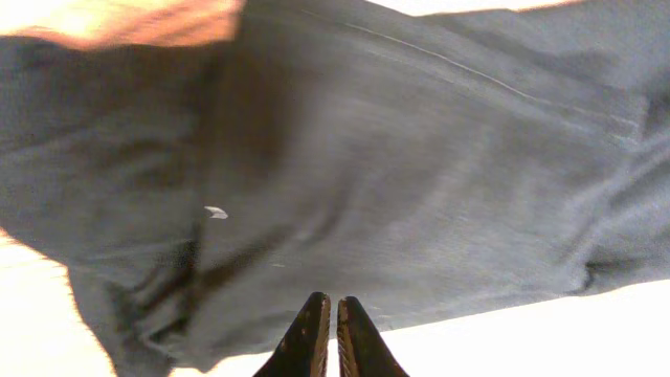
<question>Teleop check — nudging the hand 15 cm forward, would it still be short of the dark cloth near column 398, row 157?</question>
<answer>No</answer>
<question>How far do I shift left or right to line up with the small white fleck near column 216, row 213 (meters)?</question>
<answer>0.047 m left or so.</answer>
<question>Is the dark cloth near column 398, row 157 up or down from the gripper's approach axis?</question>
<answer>Shift up.</answer>
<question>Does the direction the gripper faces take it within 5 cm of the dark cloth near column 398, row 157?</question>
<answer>Yes</answer>
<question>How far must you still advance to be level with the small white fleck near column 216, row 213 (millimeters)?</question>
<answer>Close to 47 mm.</answer>
